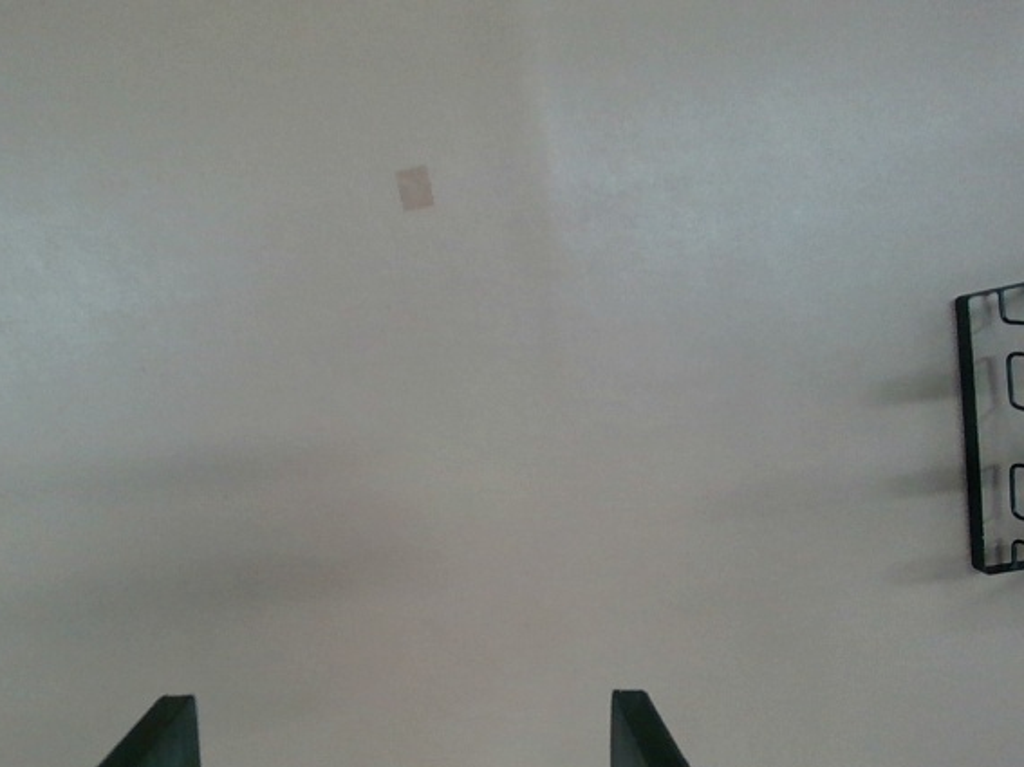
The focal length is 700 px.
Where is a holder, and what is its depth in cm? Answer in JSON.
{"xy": [990, 434], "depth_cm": 54.8}
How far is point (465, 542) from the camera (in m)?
0.57
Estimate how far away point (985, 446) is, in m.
0.55
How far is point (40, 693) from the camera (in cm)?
59.7
